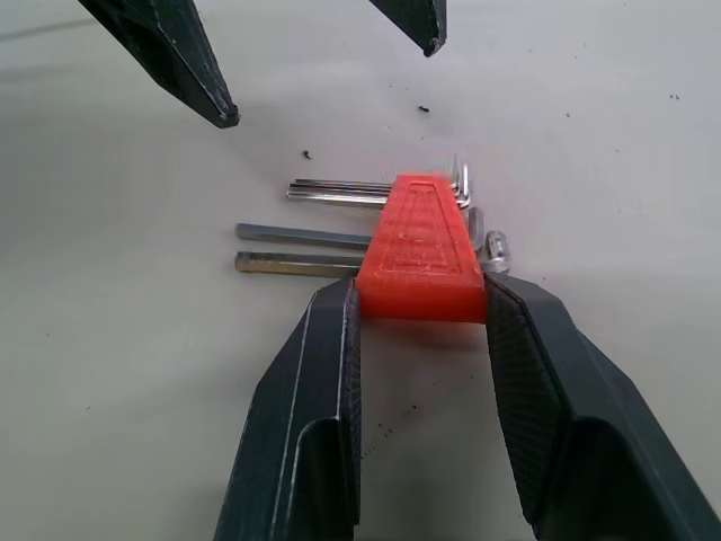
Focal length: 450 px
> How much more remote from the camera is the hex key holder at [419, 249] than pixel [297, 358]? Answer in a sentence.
Depth-wise, the hex key holder at [419, 249] exceeds pixel [297, 358] by 1.2 in.
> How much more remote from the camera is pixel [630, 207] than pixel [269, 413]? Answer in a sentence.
Depth-wise, pixel [630, 207] exceeds pixel [269, 413] by 2.7 in.
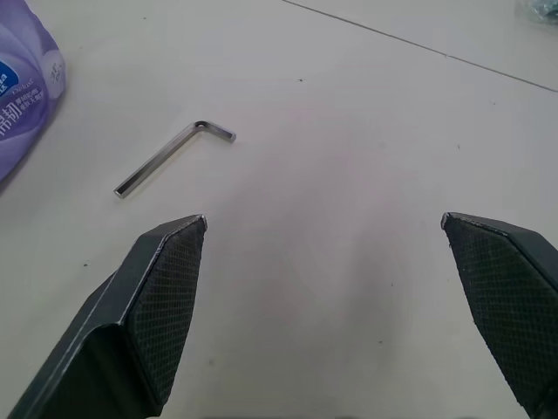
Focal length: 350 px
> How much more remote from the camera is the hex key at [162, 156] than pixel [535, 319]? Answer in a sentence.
Depth-wise, the hex key at [162, 156] exceeds pixel [535, 319] by 5.0 in.
